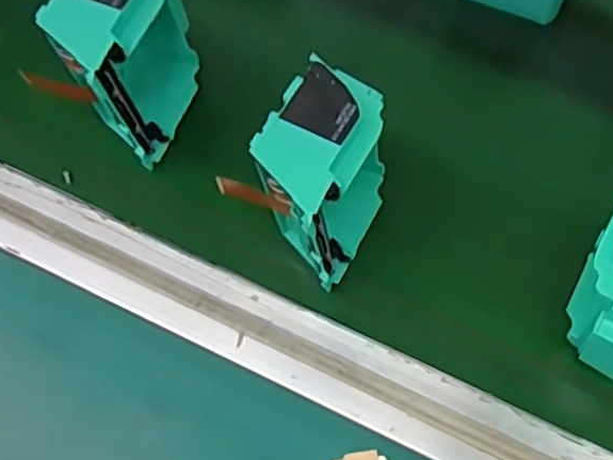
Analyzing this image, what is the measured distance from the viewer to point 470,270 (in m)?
0.333

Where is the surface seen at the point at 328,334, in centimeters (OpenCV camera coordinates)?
(1.2, 5.0, 31.9)

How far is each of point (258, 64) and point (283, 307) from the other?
0.467 feet

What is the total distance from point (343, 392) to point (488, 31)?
22.9 centimetres

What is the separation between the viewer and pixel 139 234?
35.9 cm

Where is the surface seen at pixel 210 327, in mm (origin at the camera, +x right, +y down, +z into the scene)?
(-43, 47, 327)

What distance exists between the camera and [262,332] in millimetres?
323

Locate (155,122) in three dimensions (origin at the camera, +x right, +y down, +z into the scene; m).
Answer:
(-0.076, -0.054, 0.384)

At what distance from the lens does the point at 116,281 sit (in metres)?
0.344

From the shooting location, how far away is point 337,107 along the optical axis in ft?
0.949

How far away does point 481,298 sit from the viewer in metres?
0.328

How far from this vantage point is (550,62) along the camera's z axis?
383 mm

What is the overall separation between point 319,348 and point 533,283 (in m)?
0.111

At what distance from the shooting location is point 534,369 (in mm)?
313

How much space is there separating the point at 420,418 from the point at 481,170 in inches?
5.31

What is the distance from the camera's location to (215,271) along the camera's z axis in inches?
13.51

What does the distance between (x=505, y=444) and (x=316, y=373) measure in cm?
9.2
